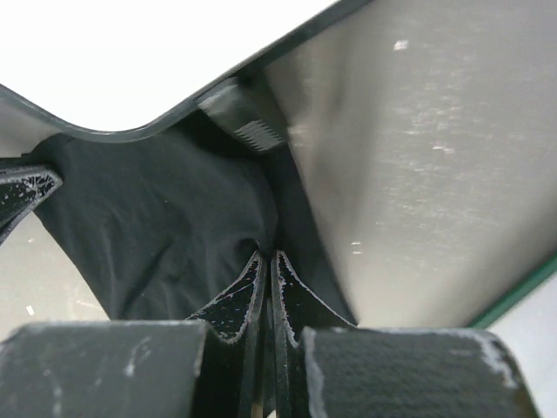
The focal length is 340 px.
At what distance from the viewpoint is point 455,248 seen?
0.491ft

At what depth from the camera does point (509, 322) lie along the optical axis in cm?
13.9

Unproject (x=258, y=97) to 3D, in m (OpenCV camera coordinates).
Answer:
(-0.007, -0.036, 0.109)

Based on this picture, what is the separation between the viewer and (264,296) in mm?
96

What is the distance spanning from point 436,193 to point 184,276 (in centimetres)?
13.8

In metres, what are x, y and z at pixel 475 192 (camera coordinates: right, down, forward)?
(0.079, -0.008, 0.136)

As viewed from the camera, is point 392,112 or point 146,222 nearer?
point 392,112

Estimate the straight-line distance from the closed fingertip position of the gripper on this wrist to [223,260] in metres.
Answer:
0.039

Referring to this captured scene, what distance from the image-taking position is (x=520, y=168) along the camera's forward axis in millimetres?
128

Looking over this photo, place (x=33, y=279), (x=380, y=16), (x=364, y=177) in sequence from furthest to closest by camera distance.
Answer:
(x=33, y=279)
(x=364, y=177)
(x=380, y=16)

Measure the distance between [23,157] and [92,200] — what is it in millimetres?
38

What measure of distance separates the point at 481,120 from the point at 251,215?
10.1 cm

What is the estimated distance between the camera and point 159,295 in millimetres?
205

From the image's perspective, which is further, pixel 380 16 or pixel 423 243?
pixel 423 243

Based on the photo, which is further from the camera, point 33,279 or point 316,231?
point 33,279

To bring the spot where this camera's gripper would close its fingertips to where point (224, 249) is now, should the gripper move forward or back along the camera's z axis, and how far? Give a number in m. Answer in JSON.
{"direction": "forward", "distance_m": 0.026}

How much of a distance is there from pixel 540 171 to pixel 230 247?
135 millimetres

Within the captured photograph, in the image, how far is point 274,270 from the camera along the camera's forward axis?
117 mm

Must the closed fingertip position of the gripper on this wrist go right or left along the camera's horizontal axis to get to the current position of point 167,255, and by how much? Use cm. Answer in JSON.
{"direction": "left", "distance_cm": 5.9}

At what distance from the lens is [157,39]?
0.098 meters

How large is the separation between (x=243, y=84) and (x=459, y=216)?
0.104 m

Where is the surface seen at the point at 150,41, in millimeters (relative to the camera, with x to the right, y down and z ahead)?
(-37, -50, 98)

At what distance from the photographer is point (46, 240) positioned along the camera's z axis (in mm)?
210

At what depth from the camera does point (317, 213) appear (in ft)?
0.517

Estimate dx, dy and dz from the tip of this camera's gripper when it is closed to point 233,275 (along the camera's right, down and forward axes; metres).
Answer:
(-0.020, 0.013, 0.031)

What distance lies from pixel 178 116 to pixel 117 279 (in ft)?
0.428

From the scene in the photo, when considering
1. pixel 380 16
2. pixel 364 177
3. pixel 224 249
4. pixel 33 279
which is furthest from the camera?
pixel 33 279
